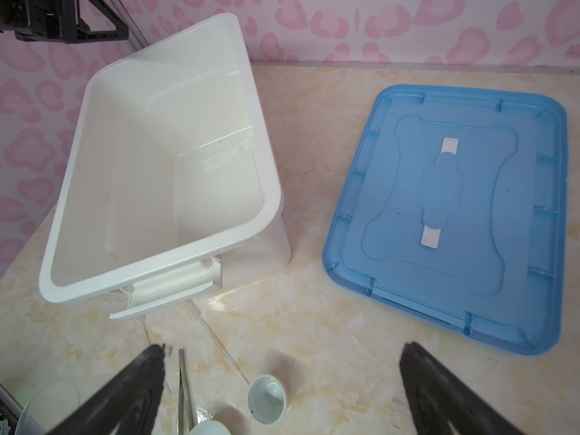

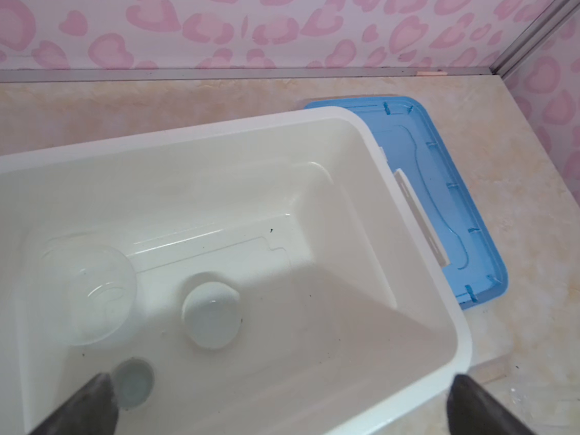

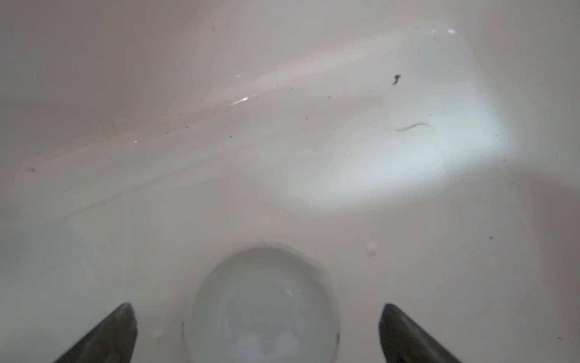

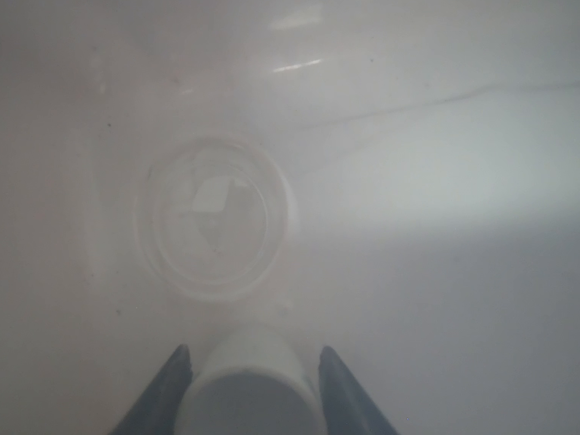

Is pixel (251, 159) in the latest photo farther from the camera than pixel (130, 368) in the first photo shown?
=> yes
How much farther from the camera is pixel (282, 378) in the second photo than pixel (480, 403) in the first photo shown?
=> 32.3cm
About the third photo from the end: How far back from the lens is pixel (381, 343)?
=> 35.8cm
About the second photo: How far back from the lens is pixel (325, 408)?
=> 26.2cm
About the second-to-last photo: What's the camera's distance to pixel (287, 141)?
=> 12.6cm
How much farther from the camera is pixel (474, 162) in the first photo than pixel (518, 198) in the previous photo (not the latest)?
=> 19.8cm
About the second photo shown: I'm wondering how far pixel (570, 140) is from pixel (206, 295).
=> 75.1cm
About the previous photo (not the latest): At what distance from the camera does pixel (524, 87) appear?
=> 14.6cm
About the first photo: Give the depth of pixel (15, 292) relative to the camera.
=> 44.3cm
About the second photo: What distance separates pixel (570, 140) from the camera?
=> 69.3cm
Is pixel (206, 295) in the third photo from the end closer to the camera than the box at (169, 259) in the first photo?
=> no
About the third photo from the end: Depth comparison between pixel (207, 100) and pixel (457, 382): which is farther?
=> pixel (207, 100)
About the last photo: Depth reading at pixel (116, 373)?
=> 10.6cm
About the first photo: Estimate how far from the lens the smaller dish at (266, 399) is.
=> 28.1cm
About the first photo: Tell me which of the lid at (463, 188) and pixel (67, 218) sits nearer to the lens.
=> pixel (67, 218)
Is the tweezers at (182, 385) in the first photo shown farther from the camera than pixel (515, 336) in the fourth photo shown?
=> yes
